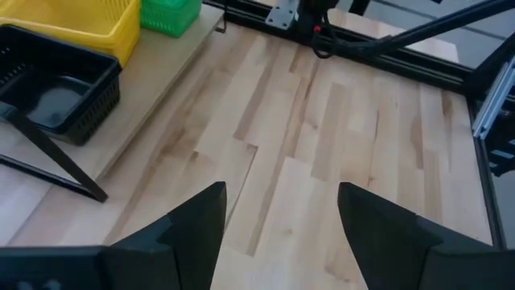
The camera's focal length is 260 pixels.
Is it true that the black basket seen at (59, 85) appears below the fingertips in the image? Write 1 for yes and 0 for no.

0

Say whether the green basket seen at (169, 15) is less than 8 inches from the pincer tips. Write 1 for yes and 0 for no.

0

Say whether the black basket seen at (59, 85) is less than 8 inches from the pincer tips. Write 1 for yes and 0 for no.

0

